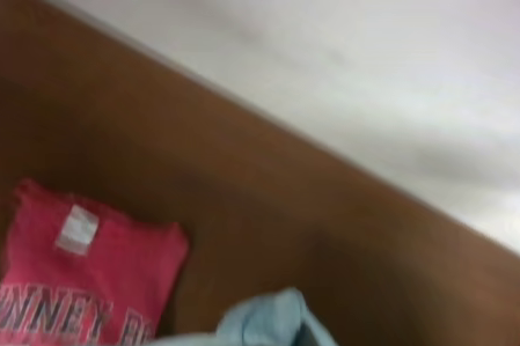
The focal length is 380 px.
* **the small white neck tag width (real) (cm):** 3.4
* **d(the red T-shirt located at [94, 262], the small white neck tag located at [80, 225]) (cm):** 4.5
